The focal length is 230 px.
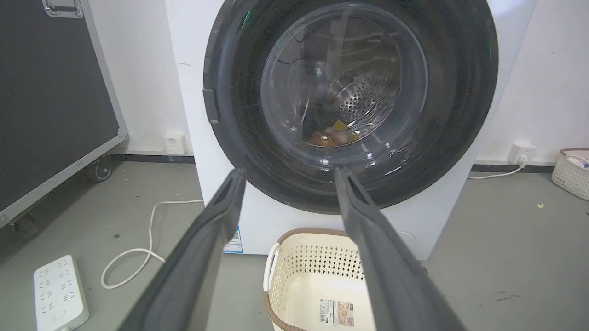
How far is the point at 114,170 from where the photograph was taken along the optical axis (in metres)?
1.118

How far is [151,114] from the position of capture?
3.455 feet

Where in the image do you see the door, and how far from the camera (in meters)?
[350,92], 0.450 meters

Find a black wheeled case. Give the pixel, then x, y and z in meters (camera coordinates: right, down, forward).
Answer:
(46,92), at (-0.831, -0.229, 0.700)

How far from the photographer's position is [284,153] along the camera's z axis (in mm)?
487

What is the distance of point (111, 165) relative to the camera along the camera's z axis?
1.090 metres

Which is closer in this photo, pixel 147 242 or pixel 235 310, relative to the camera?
pixel 235 310

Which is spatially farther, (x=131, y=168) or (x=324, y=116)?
(x=131, y=168)

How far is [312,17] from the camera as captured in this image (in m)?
0.369

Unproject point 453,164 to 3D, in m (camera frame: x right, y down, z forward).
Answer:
(0.306, 0.008, 0.423)

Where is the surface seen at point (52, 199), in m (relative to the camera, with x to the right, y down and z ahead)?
(-1.048, 0.167, 0.915)

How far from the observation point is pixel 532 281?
598 mm

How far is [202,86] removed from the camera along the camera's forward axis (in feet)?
1.375

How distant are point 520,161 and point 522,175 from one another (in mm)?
87

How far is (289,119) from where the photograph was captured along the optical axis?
47.8 cm

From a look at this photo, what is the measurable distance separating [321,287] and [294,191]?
299 mm

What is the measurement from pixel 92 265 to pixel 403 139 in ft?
3.018

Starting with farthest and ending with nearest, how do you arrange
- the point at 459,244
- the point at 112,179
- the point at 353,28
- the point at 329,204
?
1. the point at 112,179
2. the point at 459,244
3. the point at 329,204
4. the point at 353,28

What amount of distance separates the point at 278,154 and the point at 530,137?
126.8 cm
